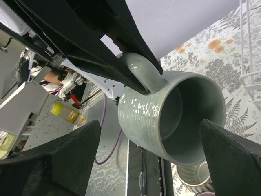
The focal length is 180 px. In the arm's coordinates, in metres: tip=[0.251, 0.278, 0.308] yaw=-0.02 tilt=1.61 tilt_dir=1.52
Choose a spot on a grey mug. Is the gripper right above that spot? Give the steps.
Grey mug: pixel (172, 118)
Going straight down, the gripper lands at: (153, 124)
Error right in the picture ~ -0.022 m, after correcting for the viewing angle (in raw pixels, the point is right of the landing spot)
Error up in the picture ~ 0.056 m
Picture right, in the arm's axes = (cos(yaw), sin(yaw)) = (cos(-0.02), sin(-0.02)) = (1.000, -0.020)
Picture up, in the arm's axes = (-sin(yaw), cos(yaw)) = (0.020, 1.000)
Move = error right * picture right + error up * picture up = -0.022 * (1.000, -0.020) + 0.056 * (0.020, 1.000) = (-0.021, 0.056) m
New position = tip + move = (0.251, 0.278) + (-0.021, 0.056) = (0.230, 0.334) m
Length of the move = sqrt((-0.021)**2 + 0.056**2) = 0.060 m
Lined up (within 0.02 m)? 0.060 >= 0.02, so no
